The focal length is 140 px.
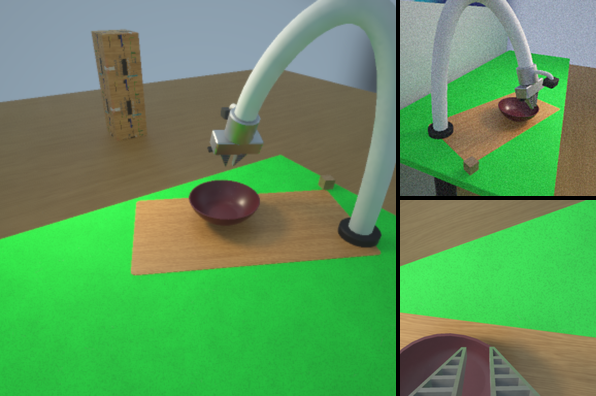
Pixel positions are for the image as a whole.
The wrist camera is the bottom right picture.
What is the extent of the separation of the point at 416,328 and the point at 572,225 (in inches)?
10.52

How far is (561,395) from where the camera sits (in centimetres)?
21.4

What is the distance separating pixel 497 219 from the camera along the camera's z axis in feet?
3.136

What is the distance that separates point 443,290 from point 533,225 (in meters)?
0.156

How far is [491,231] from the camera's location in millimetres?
961

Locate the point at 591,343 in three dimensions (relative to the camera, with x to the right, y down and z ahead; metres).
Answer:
(0.132, 0.065, 0.208)

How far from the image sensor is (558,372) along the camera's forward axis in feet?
0.693

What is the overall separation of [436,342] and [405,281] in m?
0.103

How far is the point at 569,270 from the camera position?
201 millimetres

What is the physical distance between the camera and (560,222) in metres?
0.197

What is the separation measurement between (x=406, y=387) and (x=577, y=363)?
243mm

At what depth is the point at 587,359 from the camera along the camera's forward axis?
21.0cm

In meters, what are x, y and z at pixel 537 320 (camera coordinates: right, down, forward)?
(0.056, 0.033, 0.206)

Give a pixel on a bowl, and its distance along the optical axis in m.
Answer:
(430, 359), 0.197 m

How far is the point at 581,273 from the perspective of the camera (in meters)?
0.202
